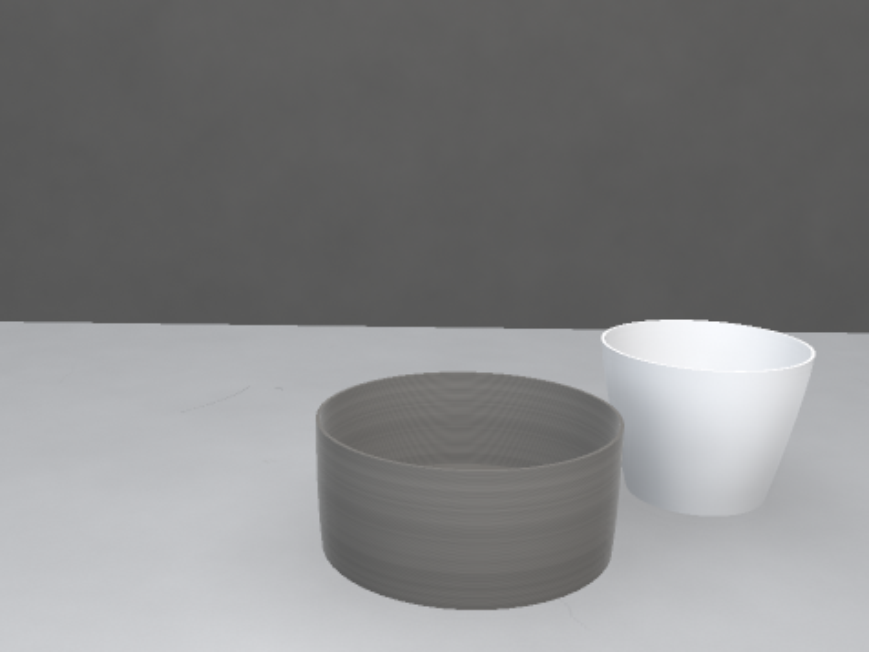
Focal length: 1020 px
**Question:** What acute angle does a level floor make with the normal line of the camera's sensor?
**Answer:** 14°

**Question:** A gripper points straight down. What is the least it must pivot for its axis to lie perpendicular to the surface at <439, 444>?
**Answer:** 88°

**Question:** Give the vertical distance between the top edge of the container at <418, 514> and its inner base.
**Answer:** 3 cm

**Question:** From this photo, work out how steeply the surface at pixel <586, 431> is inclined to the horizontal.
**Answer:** 89°

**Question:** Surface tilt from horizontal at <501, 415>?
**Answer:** 89°

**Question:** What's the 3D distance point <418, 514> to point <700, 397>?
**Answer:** 9 cm

